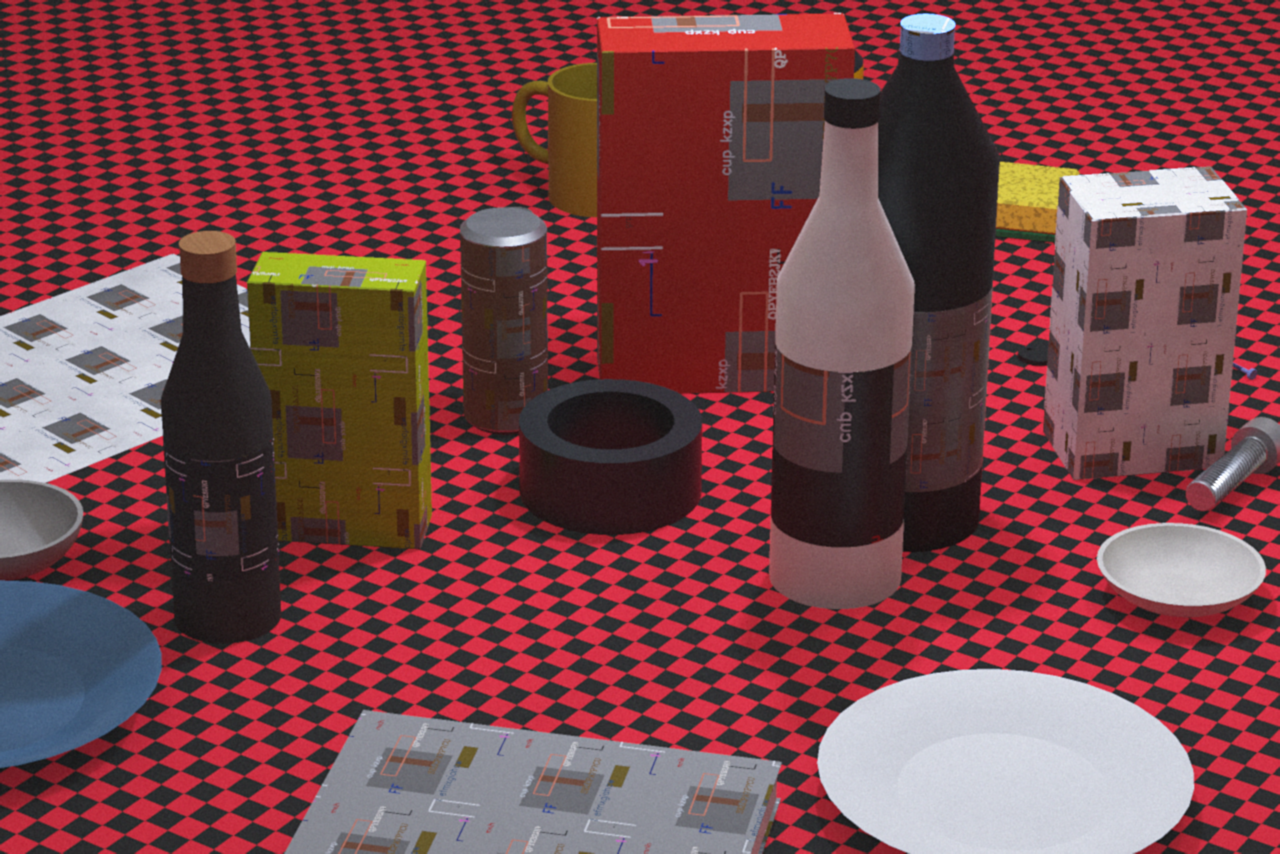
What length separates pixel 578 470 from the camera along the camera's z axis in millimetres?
2048

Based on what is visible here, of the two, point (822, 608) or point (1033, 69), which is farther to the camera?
point (1033, 69)

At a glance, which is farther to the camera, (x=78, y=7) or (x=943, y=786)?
(x=78, y=7)

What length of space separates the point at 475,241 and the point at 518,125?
1.337ft

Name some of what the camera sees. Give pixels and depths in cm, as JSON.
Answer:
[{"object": "bolt", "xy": [1237, 463], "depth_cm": 210.1}]

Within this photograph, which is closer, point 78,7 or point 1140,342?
point 1140,342

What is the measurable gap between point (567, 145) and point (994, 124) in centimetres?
36.2

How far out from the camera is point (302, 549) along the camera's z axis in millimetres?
2046

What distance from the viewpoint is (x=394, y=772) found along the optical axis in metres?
1.793

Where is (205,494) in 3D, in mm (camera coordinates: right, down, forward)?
(-236, 37, 1908)

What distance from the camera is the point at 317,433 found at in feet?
6.622

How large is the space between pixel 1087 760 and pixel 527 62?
3.465 ft

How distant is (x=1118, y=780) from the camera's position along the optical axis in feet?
5.975

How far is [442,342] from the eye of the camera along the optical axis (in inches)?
90.25

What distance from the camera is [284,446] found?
2025 millimetres

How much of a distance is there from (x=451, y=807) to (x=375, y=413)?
32.0 centimetres

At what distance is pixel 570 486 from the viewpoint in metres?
2.054

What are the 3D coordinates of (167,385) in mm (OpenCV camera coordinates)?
(-256, -22, 1902)
